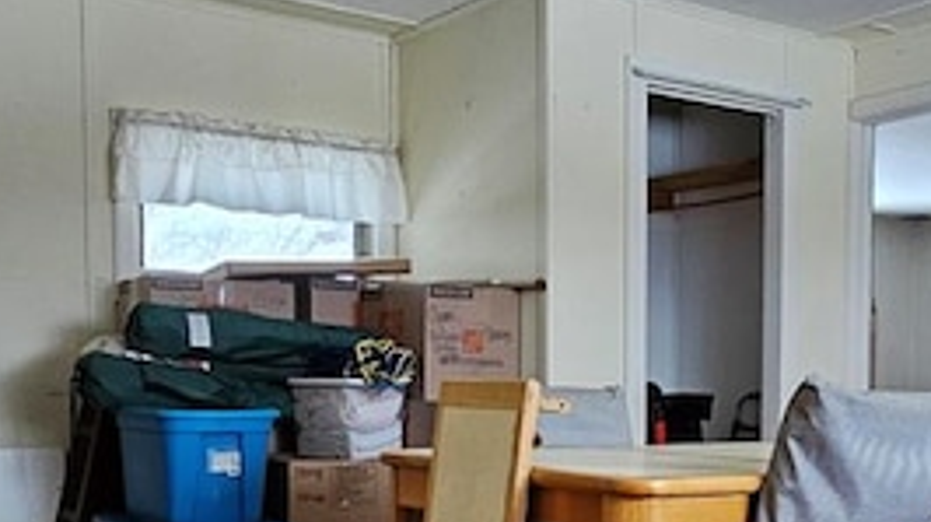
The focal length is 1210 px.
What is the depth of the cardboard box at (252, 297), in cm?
466.0
